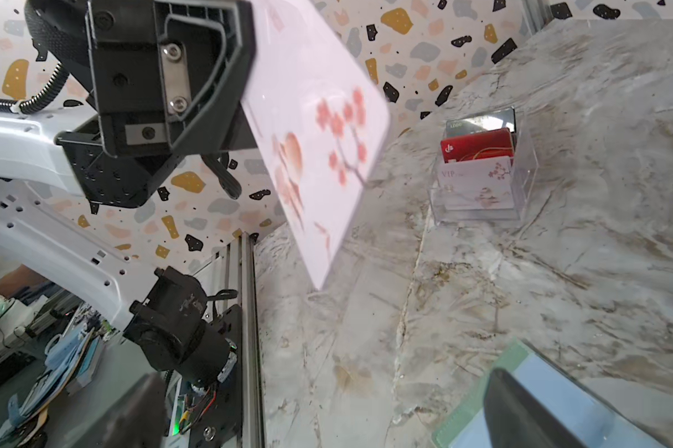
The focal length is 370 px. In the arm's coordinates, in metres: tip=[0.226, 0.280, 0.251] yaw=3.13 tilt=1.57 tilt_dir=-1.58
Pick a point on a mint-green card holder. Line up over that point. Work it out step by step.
Mint-green card holder: at (463, 423)
Going straight down, the gripper lands: below the image
Error right in the image: about -0.006 m
Error up in the image: about 0.112 m
Image right, in the arm's axes = (cos(yaw), sin(yaw)) = (cos(3.13), sin(3.13)) = (-1.000, 0.012)
Image up, in the arm's axes = (-sin(yaw), cos(yaw)) = (-0.012, -1.000)
Move = error right * image right + error up * image up = -0.006 * (-1.000, 0.012) + 0.112 * (-0.012, -1.000) = (0.005, -0.112) m
New position = tip + move = (0.226, 0.280) + (0.005, -0.112) = (0.231, 0.168) m
Length of the move = sqrt(0.005^2 + (-0.112)^2) = 0.112 m
Lined up before moving (within 0.02 m)? 0.112 >= 0.02, so no
